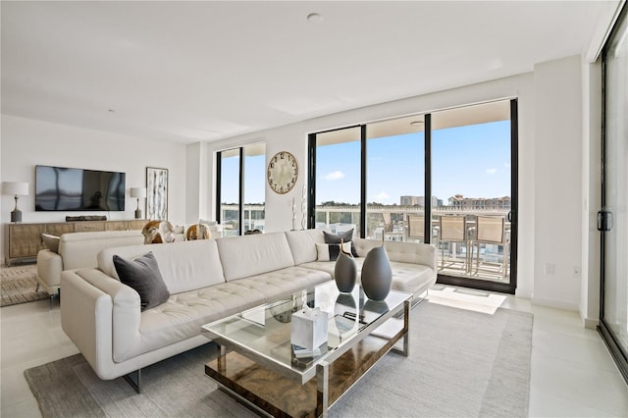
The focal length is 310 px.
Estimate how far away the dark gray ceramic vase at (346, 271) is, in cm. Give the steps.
Edge pixels: (342, 244), (347, 293)
True span ≈ 38.0 cm
Span in pixels = √((347 − 342)² + (293 − 244)²) = 49 px
Depth = focal length × true span ÷ span in pixels = 310 × 38.0 ÷ 49 = 240.4 cm
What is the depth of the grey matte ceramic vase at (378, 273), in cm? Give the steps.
Edge pixels: (376, 246), (376, 301)
True span ≈ 39.2 cm
Span in pixels = 301 − 246 = 55 px
Depth = focal length × true span ÷ span in pixels = 310 × 39.2 ÷ 55 = 220.9 cm
